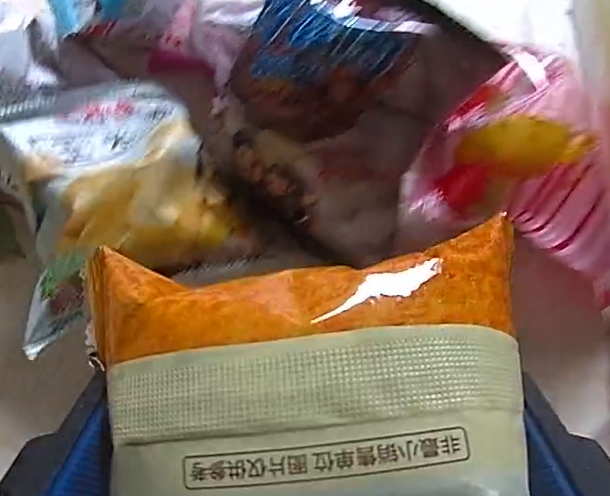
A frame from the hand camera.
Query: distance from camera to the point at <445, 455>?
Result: Roughly 0.080 m from the viewpoint.
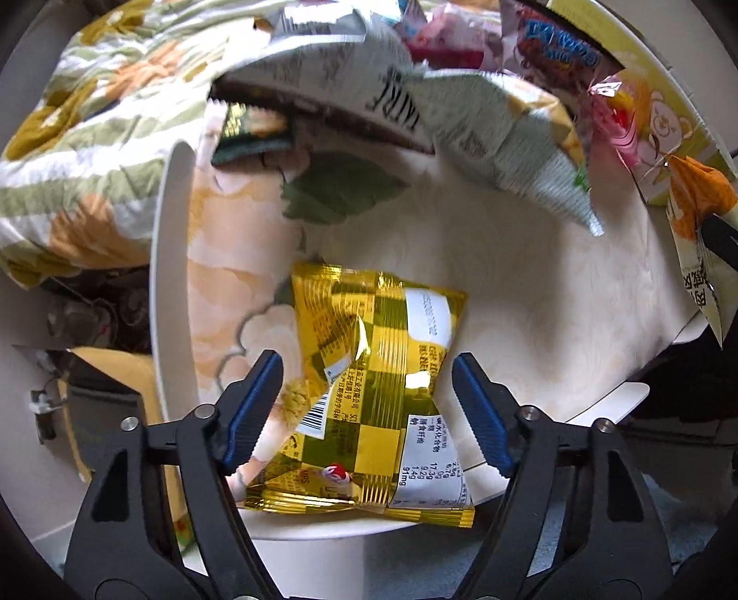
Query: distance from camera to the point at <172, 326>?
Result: Roughly 0.102 m from the viewpoint.
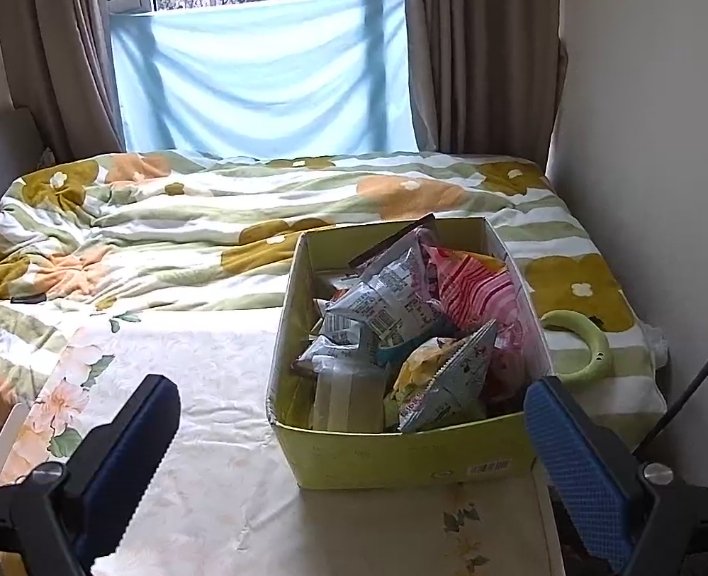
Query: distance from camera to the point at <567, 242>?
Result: Roughly 0.998 m from the viewpoint.
